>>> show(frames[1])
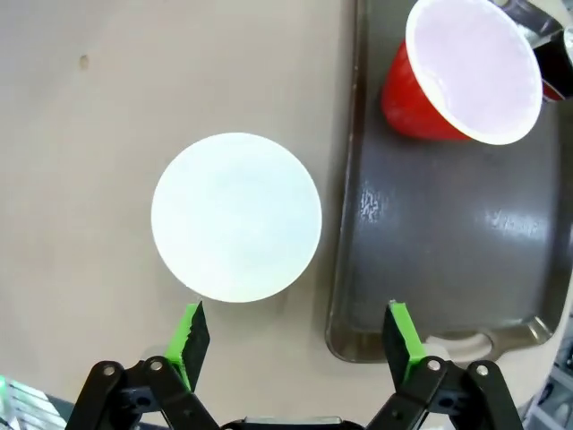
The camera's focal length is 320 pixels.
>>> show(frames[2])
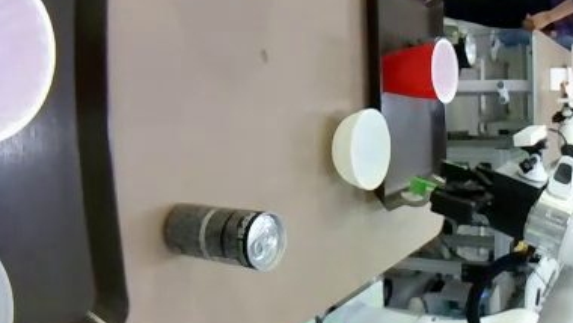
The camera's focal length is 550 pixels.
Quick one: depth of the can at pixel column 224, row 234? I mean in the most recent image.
From the lens, the can at pixel column 224, row 234 is about 50.8 centimeters away.
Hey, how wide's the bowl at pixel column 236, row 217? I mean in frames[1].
The real width of the bowl at pixel column 236, row 217 is roughly 11.5 centimeters.
